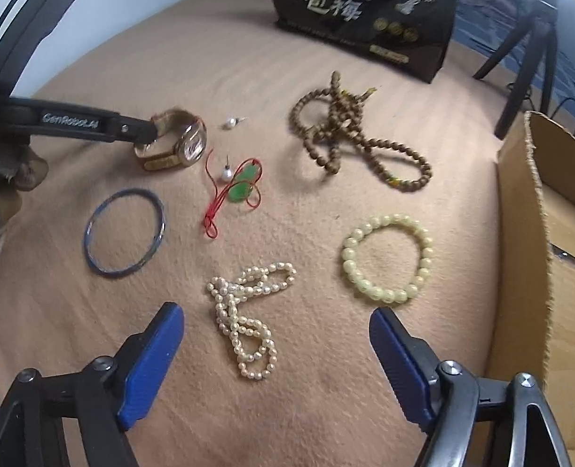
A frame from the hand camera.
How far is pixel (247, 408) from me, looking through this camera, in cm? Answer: Roughly 13.2 centimeters.
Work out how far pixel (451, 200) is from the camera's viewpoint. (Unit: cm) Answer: Roughly 19.5 centimeters.
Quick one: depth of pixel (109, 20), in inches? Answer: Roughly 13.4 inches.
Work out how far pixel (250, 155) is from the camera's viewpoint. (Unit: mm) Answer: Roughly 213 millimeters.
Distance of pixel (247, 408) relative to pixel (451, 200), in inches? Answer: Roughly 7.8 inches.
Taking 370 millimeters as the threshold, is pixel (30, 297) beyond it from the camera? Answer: No.
